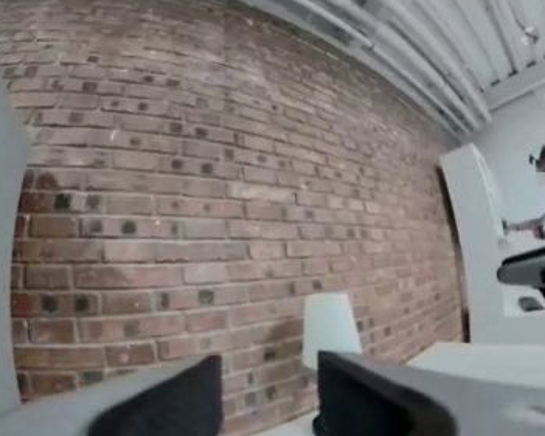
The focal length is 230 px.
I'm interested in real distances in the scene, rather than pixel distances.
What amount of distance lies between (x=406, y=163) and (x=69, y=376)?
1685 mm

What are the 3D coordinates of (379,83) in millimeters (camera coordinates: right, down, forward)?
(740, -947, 1449)

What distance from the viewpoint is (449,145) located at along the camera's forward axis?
6.556 ft

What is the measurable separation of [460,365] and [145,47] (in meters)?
1.644

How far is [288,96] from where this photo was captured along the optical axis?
0.896 m

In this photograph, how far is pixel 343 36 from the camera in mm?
1303

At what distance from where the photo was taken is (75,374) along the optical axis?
1.118 feet

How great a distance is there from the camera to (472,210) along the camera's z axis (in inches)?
50.21

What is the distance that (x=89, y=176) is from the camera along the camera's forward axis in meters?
0.476

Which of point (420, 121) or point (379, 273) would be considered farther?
point (420, 121)

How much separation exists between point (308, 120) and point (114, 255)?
0.832 meters

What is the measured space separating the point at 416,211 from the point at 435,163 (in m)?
0.700

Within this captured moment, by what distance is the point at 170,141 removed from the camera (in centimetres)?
60.4

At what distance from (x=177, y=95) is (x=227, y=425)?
0.951 meters

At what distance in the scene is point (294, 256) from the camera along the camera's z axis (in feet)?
2.316

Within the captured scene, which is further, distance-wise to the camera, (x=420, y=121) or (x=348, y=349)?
(x=420, y=121)

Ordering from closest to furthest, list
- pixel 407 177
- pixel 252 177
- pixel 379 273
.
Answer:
1. pixel 252 177
2. pixel 379 273
3. pixel 407 177

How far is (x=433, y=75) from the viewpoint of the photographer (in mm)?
1428

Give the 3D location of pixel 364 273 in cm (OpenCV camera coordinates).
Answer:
(35.2, 21.1, 84.7)

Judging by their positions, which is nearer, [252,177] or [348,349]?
[348,349]

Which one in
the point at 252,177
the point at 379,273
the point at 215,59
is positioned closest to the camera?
the point at 252,177

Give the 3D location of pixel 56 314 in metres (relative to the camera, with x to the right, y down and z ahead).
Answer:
(-0.461, 0.197, 0.362)

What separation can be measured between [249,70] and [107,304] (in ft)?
2.978
